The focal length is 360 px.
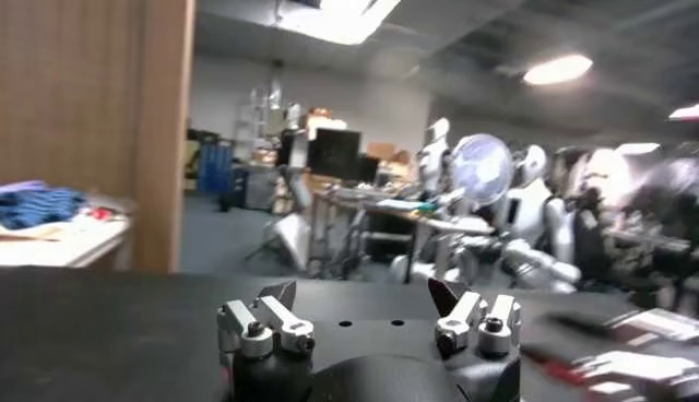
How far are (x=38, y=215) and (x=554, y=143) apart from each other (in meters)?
6.83

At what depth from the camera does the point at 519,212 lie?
2080 millimetres

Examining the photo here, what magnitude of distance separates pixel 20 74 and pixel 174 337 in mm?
1192

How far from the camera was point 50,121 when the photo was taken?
1.16 metres

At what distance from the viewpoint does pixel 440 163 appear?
306.6 cm

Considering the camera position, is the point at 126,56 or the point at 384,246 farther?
the point at 384,246

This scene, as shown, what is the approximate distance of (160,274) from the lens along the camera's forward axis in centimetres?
59.8

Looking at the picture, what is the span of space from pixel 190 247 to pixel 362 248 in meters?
1.89

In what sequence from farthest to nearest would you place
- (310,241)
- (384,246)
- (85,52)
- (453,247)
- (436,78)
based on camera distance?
(436,78)
(384,246)
(310,241)
(453,247)
(85,52)

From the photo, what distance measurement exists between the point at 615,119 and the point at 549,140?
0.99 meters

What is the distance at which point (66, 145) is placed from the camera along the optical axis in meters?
1.20

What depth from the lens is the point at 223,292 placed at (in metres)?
0.57

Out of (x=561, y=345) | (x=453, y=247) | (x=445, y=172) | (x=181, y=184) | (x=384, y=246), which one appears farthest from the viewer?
(x=384, y=246)

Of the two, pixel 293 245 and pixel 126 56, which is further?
pixel 293 245

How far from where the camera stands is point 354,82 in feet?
21.81

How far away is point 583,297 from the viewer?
809mm

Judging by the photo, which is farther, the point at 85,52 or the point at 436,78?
the point at 436,78

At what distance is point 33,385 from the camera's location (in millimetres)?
313

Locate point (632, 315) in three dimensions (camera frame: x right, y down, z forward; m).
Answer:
(0.587, 0.235, 0.737)

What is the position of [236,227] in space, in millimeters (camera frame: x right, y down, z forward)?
(-1520, 345, 4785)

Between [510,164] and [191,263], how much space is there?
268.7 centimetres

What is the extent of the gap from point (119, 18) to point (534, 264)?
200.8cm

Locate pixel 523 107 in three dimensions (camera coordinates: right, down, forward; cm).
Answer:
(304.5, -165.3, 626.0)
